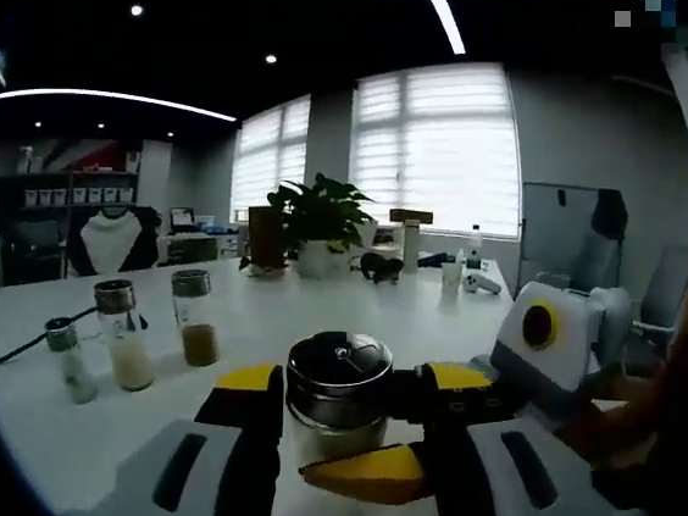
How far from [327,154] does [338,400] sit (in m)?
2.924

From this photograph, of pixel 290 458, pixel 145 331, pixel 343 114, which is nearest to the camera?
pixel 290 458

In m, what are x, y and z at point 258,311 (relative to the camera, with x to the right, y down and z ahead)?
(-0.186, 0.116, 0.524)

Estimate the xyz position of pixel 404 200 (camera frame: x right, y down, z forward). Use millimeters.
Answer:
(574, -547, 2362)

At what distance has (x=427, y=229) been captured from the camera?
2.232 m

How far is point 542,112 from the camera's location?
1443mm

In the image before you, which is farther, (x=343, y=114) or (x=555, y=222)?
(x=343, y=114)

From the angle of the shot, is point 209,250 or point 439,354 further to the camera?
point 209,250

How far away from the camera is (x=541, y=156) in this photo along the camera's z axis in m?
1.531

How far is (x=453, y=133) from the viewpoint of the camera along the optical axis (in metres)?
2.018

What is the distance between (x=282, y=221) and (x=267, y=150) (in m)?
2.923

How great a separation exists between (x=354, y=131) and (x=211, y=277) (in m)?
2.337

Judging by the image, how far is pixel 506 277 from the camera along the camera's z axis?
1788 mm

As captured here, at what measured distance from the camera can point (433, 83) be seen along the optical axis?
2034mm

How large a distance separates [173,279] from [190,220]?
311.4 cm

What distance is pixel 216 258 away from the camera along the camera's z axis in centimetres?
275.0

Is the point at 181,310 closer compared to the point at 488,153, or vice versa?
the point at 181,310

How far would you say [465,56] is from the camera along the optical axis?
1776 millimetres

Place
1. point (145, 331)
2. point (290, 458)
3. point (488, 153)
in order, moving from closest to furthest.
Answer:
1. point (290, 458)
2. point (145, 331)
3. point (488, 153)

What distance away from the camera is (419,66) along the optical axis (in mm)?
2060

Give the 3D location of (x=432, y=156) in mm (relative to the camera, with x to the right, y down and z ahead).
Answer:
(817, -942, 2158)

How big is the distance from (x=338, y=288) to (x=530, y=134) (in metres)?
2.102

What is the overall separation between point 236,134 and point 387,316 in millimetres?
4372
